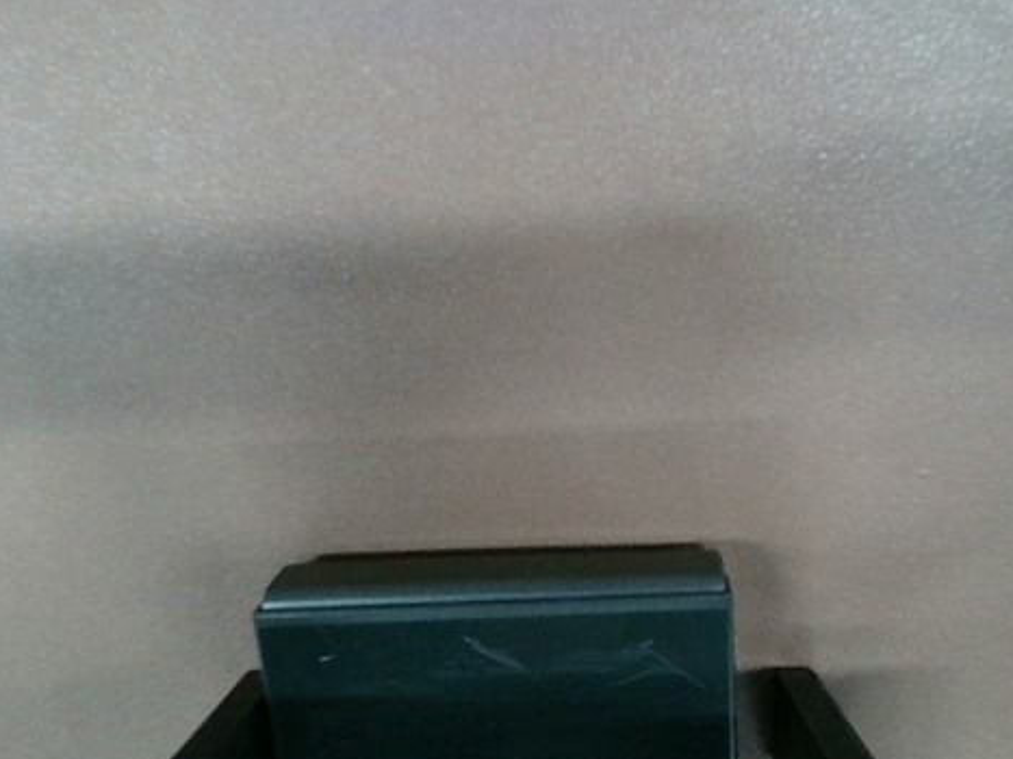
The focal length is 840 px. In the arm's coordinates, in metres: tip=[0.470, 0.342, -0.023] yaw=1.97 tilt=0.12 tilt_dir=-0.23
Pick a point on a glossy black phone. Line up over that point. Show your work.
Glossy black phone: at (499, 725)
Spot straight below the gripper: (533, 684)
Error right in the picture ≈ -0.001 m
Error up in the picture ≈ 0.013 m (measured in the arm's xy plane; from this camera angle, the point appears below the landing spot)
Picture right, in the arm's axes = (cos(yaw), sin(yaw)) = (cos(1.97), sin(1.97)) = (-0.389, 0.921)
Picture up, in the arm's axes = (-sin(yaw), cos(yaw)) = (-0.921, -0.389)
Move = error right · picture right + error up · picture up = -0.001 · (-0.389, 0.921) + 0.013 · (-0.921, -0.389) = (-0.012, -0.006) m
Goal = tip + move = (0.470, 0.342) + (-0.012, -0.006) = (0.458, 0.336) m
Length of the move = √((-0.012)² + (-0.006)²) = 0.013 m
Already lined up (within 0.02 m)? 0.013 < 0.02, so yes
